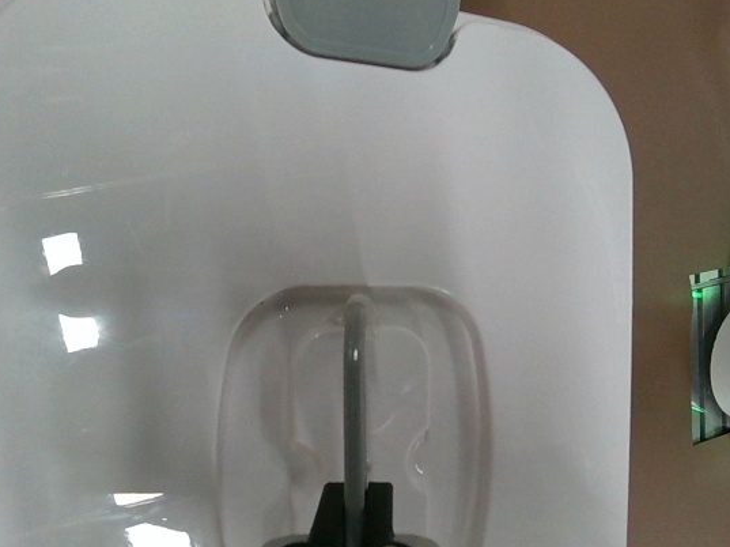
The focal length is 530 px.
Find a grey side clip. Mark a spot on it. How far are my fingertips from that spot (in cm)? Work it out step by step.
Where the fingertips would meet: pixel (355, 514), depth ≈ 16.4 cm
Grey side clip: pixel (386, 23), depth ≈ 20.0 cm
Forward = object depth - fingertip depth = 20.0 - 16.4 = 3.6 cm
Right of the fingertips ≈ 0.9 cm
Down from the fingertips ≈ -17.4 cm
Straight-line distance = √(forward² + right² + down²) = √(3.6² + 0.9² + (-17.4)²) = 17.8 cm
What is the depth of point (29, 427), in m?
0.18
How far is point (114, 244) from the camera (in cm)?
18.9
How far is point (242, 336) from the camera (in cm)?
20.2
